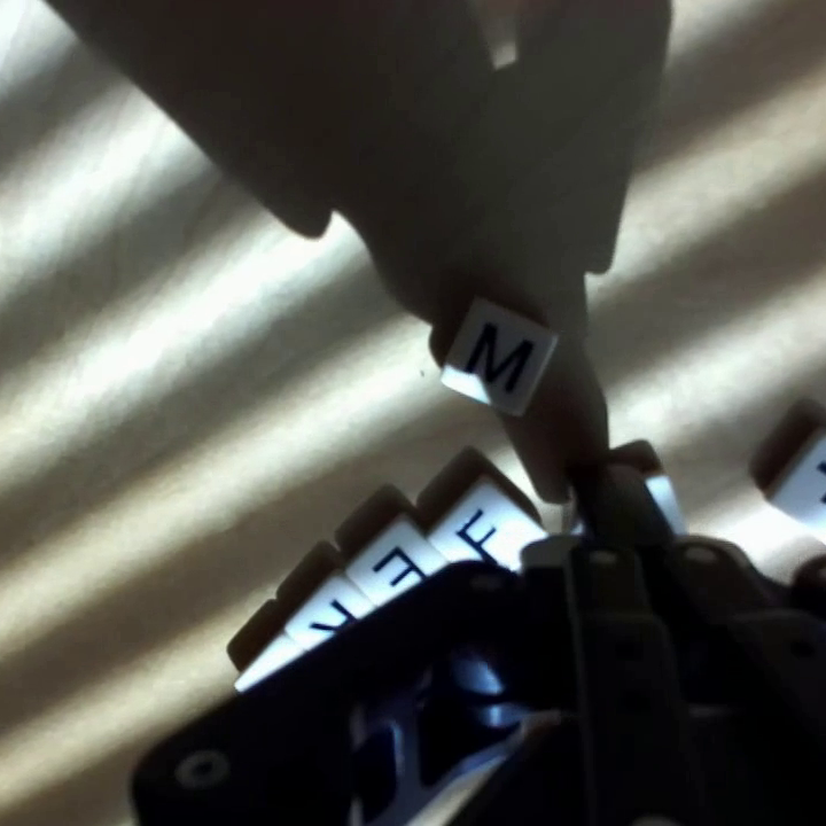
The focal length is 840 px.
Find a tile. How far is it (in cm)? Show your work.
Pixel: (499, 357)
Edges: (455, 339), (540, 377)
Size in the image = sqrt((540 - 455)**2 + (377 - 339)**2) = 93 px
True size ~ 1.8 cm
Depth = focal length * true size / size in the image = 840 * 1.8 / 93 = 16.3 cm
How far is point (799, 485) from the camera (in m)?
0.167
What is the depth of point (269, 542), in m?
0.183
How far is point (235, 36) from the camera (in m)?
0.159
